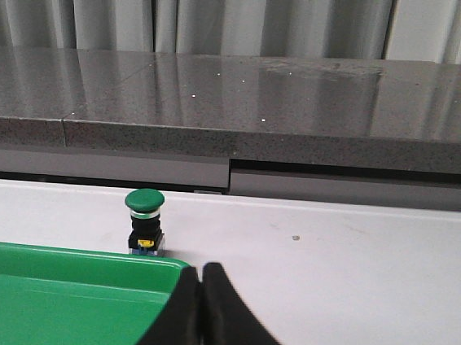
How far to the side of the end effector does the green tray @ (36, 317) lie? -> 14.4 centimetres left.
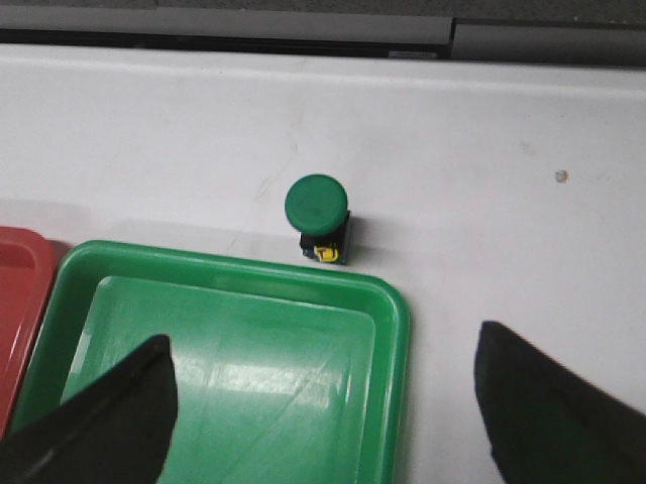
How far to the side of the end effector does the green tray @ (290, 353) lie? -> 2.5 centimetres left.
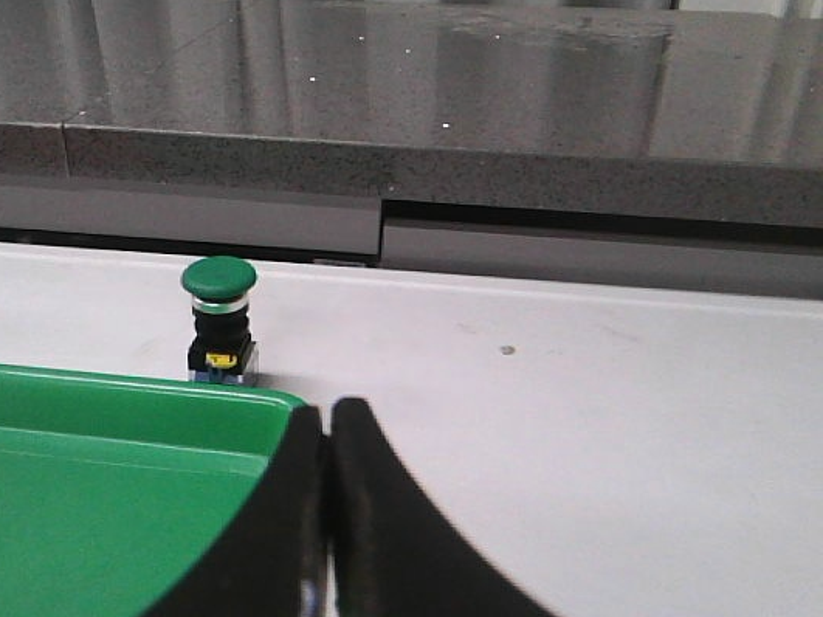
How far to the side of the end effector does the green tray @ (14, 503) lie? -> 14.4 centimetres left.
